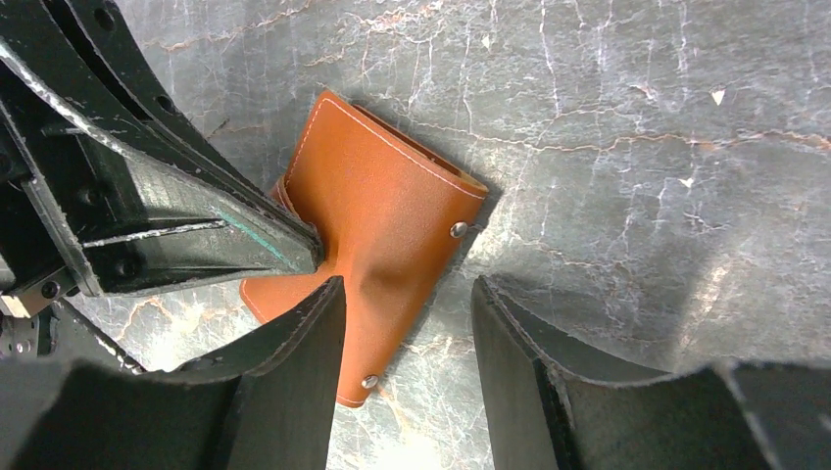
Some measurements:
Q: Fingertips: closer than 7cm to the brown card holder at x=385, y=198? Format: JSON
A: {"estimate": true}
